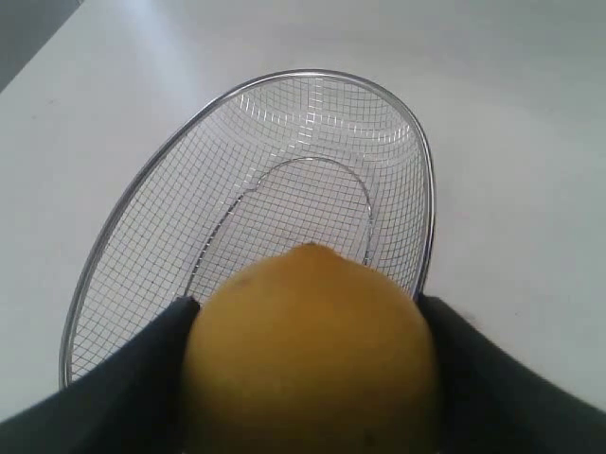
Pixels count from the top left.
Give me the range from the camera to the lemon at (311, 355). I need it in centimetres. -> 8.0 cm
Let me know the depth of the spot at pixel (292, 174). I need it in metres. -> 0.393 m
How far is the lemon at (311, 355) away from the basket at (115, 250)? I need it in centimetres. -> 27.7 cm
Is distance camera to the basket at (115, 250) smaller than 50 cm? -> yes
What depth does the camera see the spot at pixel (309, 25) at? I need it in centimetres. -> 50.0 cm
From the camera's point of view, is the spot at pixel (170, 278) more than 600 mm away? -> no
